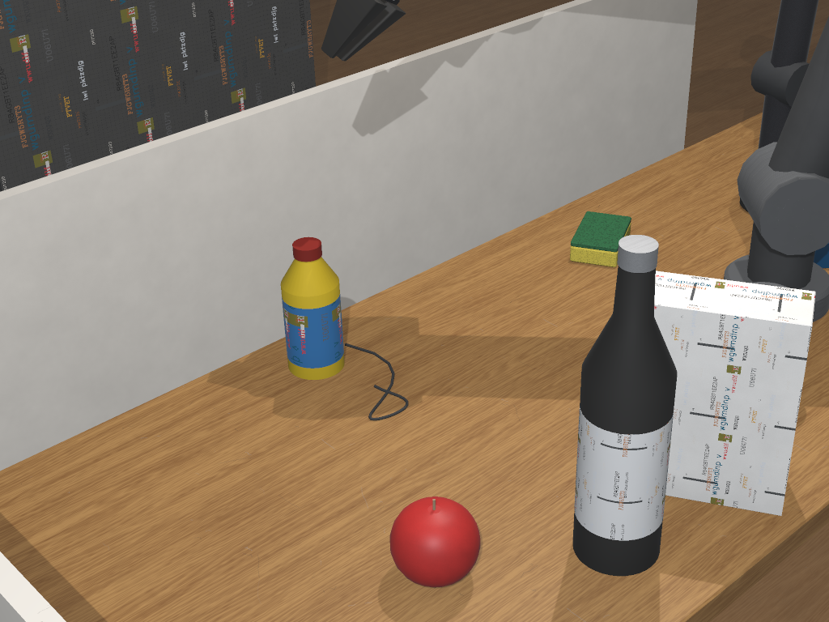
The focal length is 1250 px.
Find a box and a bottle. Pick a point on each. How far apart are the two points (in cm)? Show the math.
Box: at (733, 386), depth ≈ 107.4 cm
Bottle: at (312, 313), depth ≈ 129.3 cm
Offset in the image plane ≈ 38.7 cm
Depth offset = 129.3 - 107.4 = 21.9 cm
Distance = √(offset in the image plane² + depth offset²) = √(38.7² + 21.9²) = 44.5 cm
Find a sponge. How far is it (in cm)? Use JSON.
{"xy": [599, 238], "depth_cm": 153.7}
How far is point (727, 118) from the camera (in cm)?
388.0
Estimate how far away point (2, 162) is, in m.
2.774
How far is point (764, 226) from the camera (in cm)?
134.2
